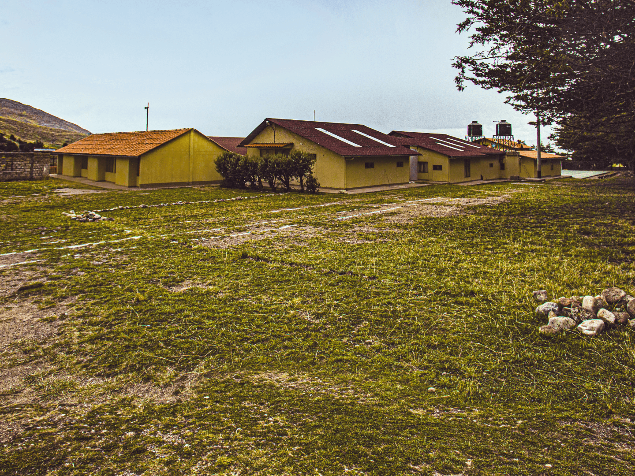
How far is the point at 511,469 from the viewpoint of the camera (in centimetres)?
300

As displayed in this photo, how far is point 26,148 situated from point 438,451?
73205 millimetres

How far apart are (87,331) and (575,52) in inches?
488

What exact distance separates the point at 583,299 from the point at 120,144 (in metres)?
32.6

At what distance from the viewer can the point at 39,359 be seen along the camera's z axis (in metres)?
4.96

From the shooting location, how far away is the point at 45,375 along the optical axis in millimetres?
4596

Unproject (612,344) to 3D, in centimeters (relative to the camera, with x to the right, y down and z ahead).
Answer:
(336, 122, 506)

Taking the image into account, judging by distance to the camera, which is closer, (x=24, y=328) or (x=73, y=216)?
(x=24, y=328)

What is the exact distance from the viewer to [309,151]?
95.6 ft

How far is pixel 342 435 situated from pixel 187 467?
1143 millimetres

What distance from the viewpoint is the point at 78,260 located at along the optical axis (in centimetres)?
957

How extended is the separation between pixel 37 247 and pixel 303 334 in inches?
338

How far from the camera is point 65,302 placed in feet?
22.6

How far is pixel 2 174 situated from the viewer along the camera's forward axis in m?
31.7

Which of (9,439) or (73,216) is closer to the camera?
(9,439)

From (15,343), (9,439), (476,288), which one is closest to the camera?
(9,439)

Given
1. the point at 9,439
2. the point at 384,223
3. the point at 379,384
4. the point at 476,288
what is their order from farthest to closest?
the point at 384,223, the point at 476,288, the point at 379,384, the point at 9,439

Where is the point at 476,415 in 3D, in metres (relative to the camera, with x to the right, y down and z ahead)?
(1.32, 1.48, 3.70)

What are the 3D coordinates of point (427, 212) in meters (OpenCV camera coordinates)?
(4.43, -1.04, 17.93)

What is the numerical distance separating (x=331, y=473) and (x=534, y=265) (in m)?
7.21

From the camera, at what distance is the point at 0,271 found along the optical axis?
872 centimetres

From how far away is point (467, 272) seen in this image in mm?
8299

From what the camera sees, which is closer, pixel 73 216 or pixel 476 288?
pixel 476 288
